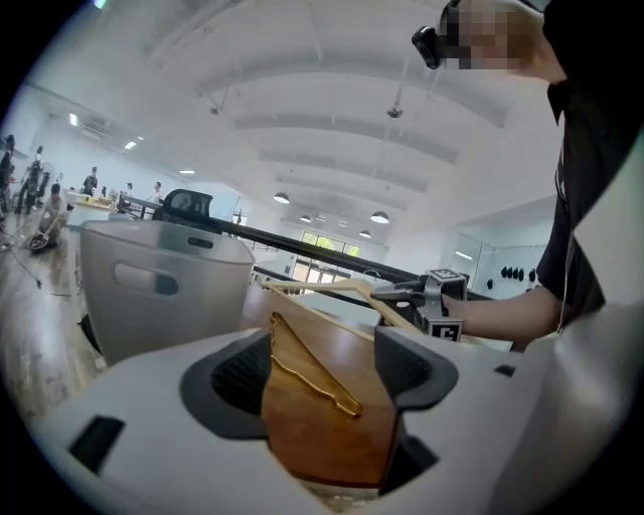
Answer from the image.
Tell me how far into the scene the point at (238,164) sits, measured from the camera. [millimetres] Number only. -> 4112
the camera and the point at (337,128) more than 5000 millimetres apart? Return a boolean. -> false
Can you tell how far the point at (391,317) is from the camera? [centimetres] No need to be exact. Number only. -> 27
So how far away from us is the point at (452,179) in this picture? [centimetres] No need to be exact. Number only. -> 261
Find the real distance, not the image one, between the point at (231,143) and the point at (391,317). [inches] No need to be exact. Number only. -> 217
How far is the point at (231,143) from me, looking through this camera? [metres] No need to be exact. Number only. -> 3.54
